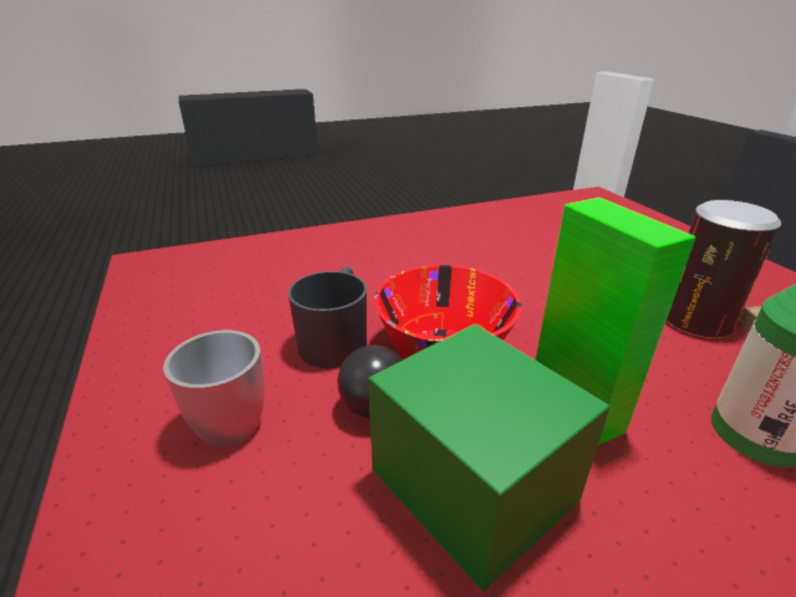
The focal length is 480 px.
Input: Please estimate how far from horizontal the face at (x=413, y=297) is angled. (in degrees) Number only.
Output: 66
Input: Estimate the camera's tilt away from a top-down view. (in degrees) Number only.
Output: 59
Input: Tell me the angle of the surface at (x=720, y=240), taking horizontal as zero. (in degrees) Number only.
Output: 90
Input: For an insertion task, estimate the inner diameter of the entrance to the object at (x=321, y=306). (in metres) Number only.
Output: 0.065
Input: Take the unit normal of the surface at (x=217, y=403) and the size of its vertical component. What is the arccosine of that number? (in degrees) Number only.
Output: 88
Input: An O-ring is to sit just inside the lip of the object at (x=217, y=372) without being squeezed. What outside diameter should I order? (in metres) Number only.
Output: 0.059
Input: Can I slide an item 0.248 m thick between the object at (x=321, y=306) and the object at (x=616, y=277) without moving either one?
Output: no
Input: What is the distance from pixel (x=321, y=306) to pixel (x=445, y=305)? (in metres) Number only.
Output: 0.124
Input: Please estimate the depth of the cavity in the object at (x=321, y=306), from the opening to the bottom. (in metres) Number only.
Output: 0.061
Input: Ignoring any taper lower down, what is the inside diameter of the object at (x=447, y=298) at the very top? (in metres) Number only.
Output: 0.122
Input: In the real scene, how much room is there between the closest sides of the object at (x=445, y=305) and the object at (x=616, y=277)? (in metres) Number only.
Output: 0.021
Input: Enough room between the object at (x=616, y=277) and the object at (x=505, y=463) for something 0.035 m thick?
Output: yes
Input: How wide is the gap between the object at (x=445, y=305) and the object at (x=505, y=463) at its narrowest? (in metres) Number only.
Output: 0.013
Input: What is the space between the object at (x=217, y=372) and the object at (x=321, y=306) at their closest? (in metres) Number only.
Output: 0.055
